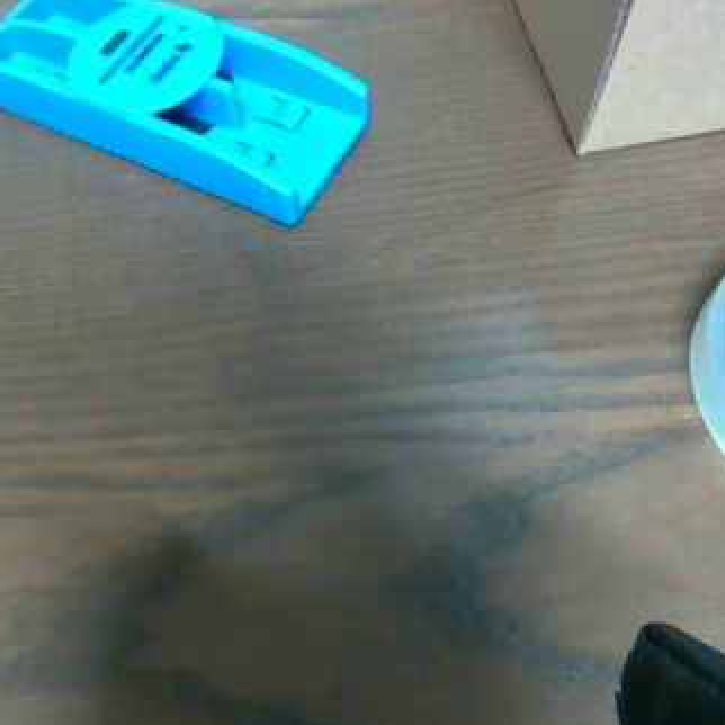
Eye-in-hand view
(1) The box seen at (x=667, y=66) — how much sideways and how much up or down to line up? Answer in centimeters.
Solution: 12 centimeters to the right, 7 centimeters up
(2) distance from camera to the box? Answer in centimeters.
Solution: 21 centimeters
(3) What up/down adjustment of the end effector, in its own frame, centers it on the blue case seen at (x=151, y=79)? Answer in centimeters.
Solution: 6 centimeters up
